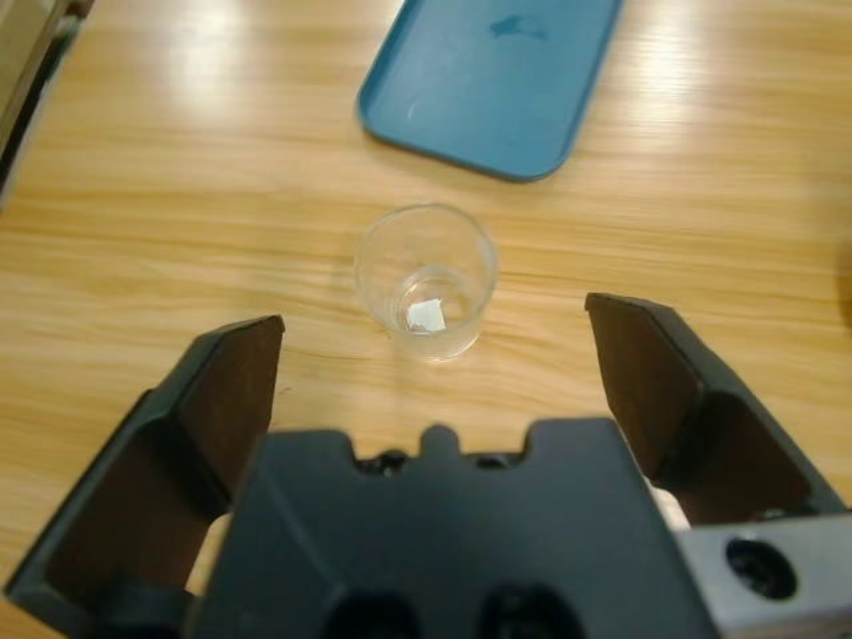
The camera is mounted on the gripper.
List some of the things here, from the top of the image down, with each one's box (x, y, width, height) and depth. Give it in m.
- blue tray: [357, 0, 265, 181], 0.313 m
- clear plastic cup: [354, 204, 144, 155], 0.287 m

